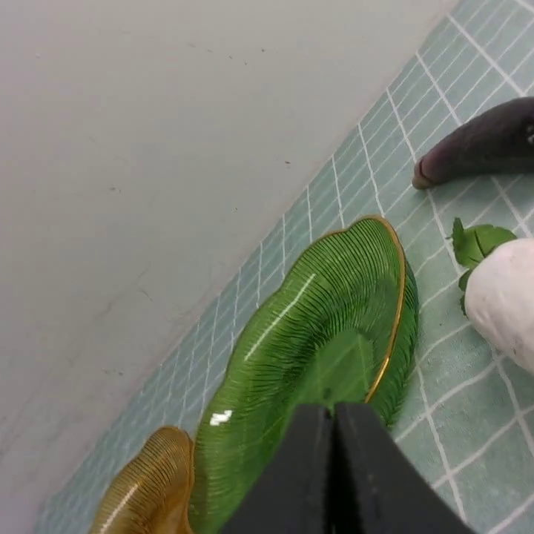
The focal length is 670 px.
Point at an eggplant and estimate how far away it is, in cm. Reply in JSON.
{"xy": [519, 139], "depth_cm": 38.4}
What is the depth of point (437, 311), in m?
0.41
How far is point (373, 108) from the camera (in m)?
0.74
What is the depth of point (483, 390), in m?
0.34
